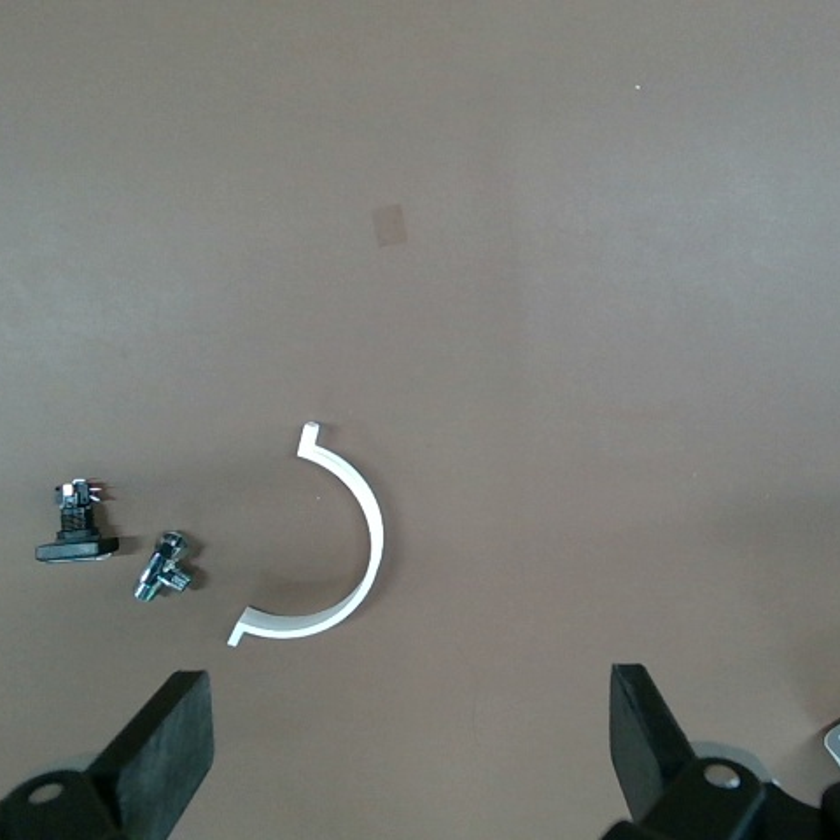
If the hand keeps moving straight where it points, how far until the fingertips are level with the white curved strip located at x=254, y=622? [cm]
Still 38 cm.
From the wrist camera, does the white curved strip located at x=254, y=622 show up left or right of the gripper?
I'm going with left.
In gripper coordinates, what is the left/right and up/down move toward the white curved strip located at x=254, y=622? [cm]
Shift 16 cm left and 13 cm down.
